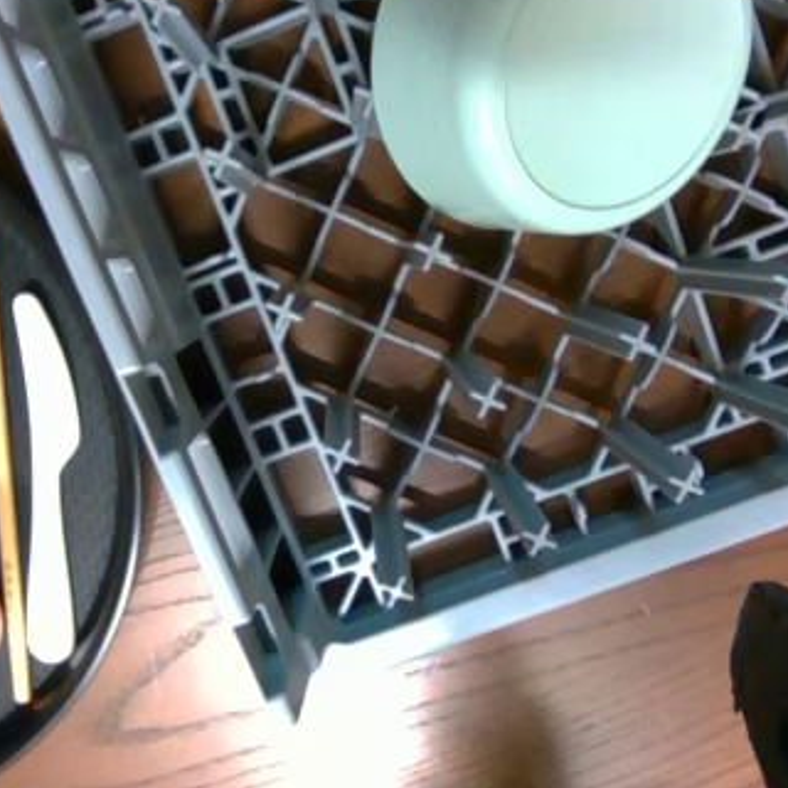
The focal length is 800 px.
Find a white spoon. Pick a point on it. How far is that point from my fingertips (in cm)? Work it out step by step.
Where the fingertips would meet: at (325, 656), depth ≈ 9.5 cm
White spoon: at (48, 375), depth ≈ 35.8 cm
Forward = object depth − fingertip depth = 35.8 − 9.5 = 26.3 cm
Right of the fingertips ≈ -12.5 cm
Down from the fingertips ≈ -2.9 cm
Straight-line distance = √(forward² + right² + down²) = √(26.3² + (-12.5)² + (-2.9)²) = 29.3 cm
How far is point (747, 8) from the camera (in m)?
0.23
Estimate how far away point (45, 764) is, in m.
0.40
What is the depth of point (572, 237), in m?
0.34
